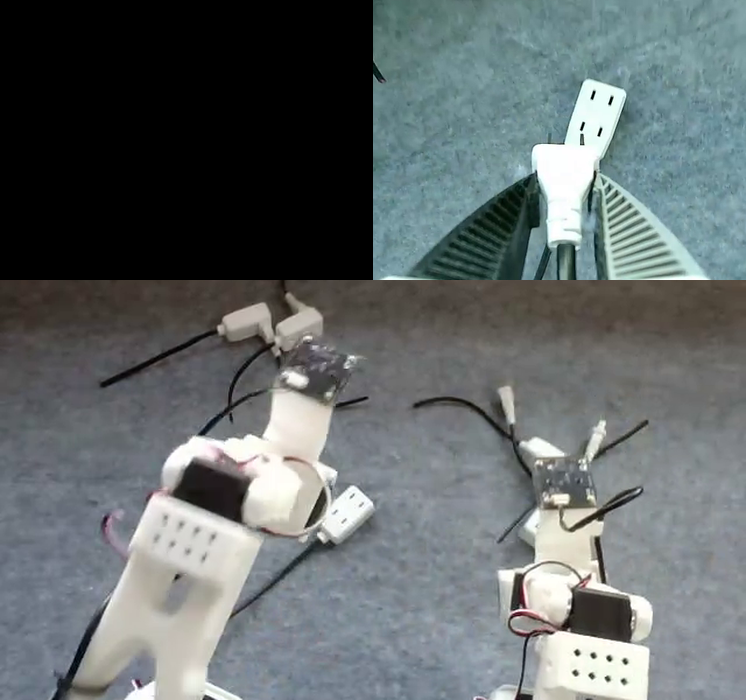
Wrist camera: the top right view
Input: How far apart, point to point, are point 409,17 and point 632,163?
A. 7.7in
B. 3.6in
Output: A
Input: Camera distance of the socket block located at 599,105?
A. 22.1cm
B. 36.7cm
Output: A
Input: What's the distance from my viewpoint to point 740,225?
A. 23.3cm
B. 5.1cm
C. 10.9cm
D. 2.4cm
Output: A
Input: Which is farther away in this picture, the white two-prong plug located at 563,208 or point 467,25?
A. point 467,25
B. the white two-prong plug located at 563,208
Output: A
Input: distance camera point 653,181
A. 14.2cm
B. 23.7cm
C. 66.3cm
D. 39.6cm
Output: B
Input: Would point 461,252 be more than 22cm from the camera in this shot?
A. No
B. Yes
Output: A
